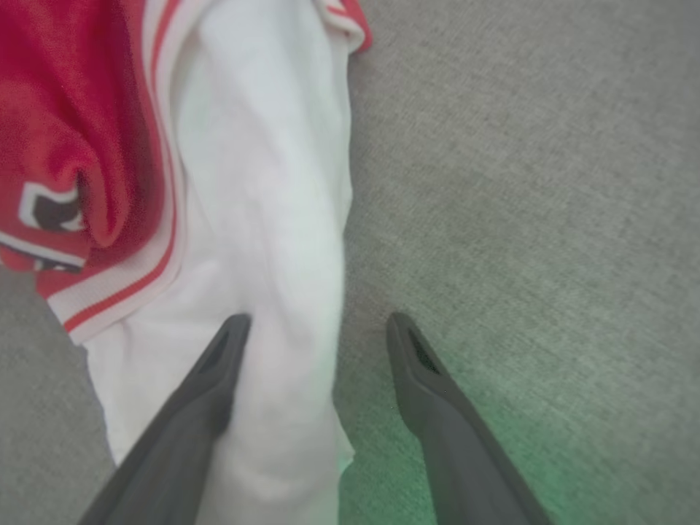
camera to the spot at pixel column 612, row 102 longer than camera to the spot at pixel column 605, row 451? yes
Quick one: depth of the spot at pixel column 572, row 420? 9.9 centimeters
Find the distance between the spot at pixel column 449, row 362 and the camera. 10.2 centimeters
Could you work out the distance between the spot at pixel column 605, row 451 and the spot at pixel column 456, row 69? 12.2 centimeters
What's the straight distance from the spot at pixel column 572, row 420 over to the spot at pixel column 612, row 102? 10.2 centimeters
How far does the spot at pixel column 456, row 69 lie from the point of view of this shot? 12.6 centimeters
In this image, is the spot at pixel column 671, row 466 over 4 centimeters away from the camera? yes
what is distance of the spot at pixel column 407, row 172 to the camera 11.5 centimeters
